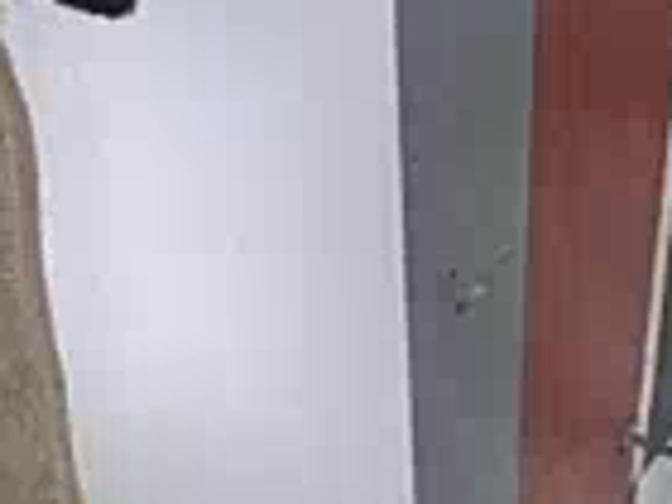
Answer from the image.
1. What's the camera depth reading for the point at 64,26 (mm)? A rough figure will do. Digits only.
358
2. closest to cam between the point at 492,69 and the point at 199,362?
point at 199,362
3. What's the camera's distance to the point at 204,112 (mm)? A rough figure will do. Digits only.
410
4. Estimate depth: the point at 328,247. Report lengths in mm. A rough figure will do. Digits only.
488
